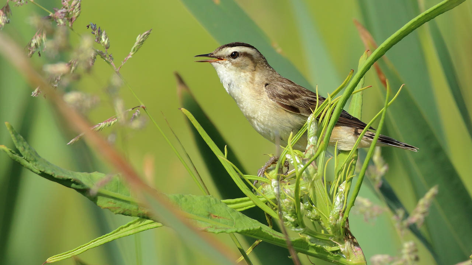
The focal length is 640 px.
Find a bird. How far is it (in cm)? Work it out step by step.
Location: (281, 100)
Edge pixels: (197, 55), (416, 151)
Size in the image = √((416 - 197)² + (151 - 55)²) = 239 px
Actual size ≈ 12.2 cm
Distance from the camera = focal length · actual size / size in the image = 640 · 12.2 / 239 = 32.7 cm
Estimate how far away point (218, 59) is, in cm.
33.2
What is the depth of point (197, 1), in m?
0.250
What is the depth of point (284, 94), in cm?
33.1
